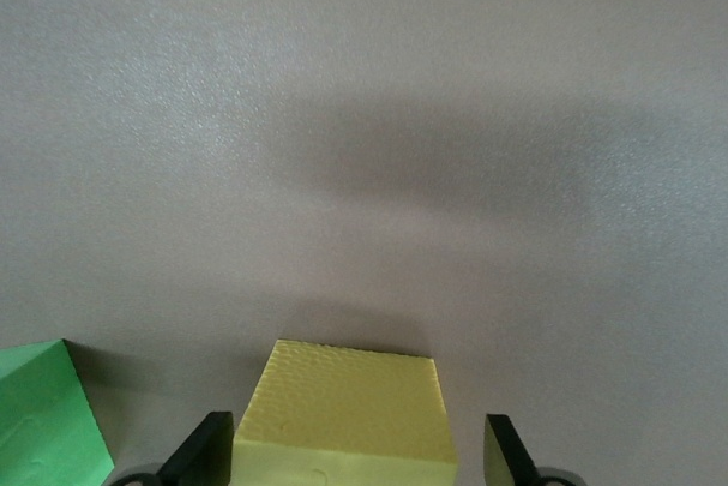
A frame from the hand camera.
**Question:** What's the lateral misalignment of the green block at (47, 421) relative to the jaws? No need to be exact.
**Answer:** Left 11 centimeters.

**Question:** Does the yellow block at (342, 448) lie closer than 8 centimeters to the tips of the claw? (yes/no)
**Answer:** Yes.

